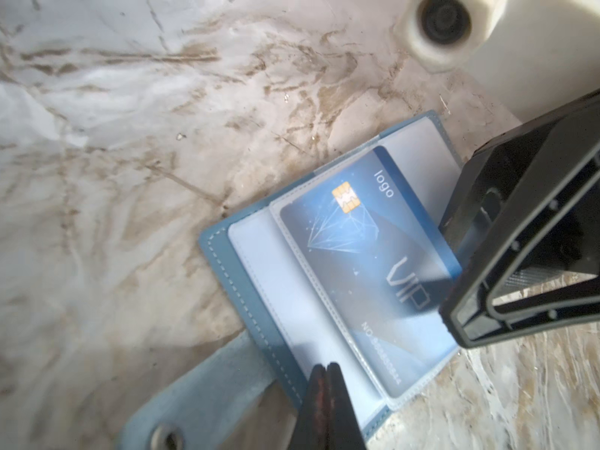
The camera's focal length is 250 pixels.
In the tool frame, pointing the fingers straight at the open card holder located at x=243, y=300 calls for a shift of 31 millimetres left and 21 millimetres up.
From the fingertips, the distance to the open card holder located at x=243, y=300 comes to 42 millimetres.
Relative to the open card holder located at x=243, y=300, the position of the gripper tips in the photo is lower.
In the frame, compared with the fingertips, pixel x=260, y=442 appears lower.
